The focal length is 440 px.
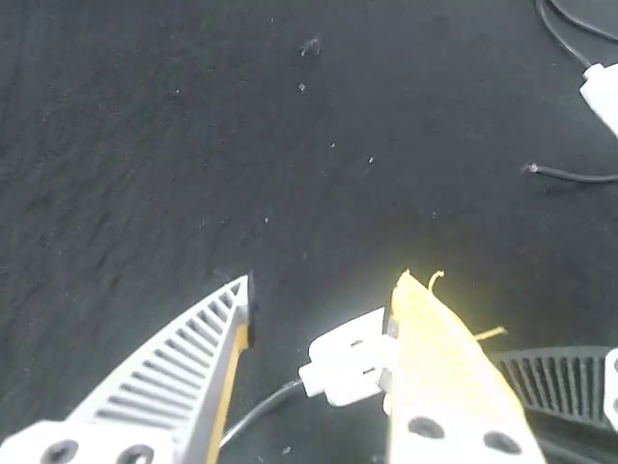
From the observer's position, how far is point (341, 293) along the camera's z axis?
0.223m

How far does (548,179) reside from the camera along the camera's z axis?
0.279m

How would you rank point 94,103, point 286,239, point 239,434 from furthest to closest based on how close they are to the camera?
point 94,103, point 286,239, point 239,434

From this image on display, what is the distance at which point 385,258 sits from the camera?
236 millimetres

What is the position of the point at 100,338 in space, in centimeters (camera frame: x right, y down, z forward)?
(-8.9, 5.2, 19.9)

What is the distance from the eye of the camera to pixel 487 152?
0.284 m

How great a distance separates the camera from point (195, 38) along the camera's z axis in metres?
0.307

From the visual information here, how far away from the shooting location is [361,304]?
0.221m

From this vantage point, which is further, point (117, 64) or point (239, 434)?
point (117, 64)

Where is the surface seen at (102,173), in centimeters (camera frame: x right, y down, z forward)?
(-10.7, -2.8, 24.3)

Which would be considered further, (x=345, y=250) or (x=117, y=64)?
(x=117, y=64)

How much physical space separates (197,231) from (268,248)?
39 mm

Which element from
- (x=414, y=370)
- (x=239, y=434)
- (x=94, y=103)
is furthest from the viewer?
(x=94, y=103)

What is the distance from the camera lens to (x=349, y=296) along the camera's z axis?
0.730ft

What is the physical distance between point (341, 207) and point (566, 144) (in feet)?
0.552

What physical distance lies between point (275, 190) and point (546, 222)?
0.161m

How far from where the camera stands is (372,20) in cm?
33.9

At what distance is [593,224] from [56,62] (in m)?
0.347

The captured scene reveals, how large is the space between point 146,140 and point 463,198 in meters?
0.190

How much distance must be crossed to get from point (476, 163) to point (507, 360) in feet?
0.512

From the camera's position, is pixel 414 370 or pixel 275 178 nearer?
pixel 414 370

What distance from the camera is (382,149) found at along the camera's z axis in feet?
0.902

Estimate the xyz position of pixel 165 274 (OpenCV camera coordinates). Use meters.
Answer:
(-0.065, 0.025, 0.218)
